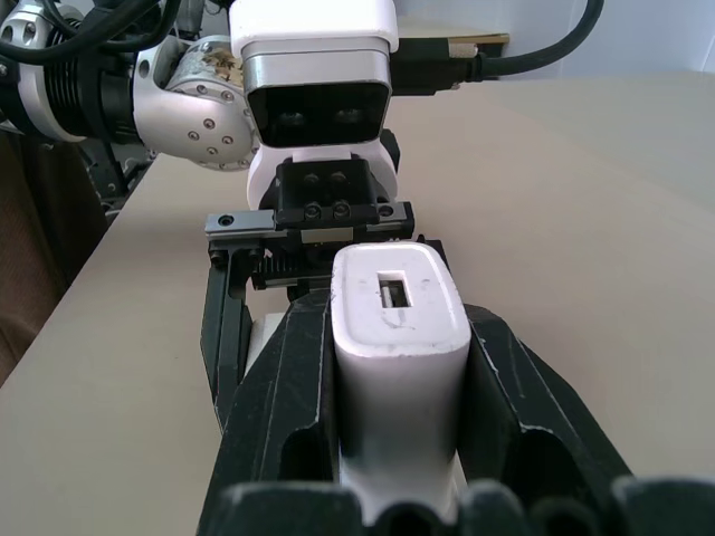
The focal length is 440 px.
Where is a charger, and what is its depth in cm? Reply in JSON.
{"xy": [399, 336], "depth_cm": 7.0}
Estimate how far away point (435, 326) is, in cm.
7.2
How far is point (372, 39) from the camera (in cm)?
11.3
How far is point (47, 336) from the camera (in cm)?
21.4
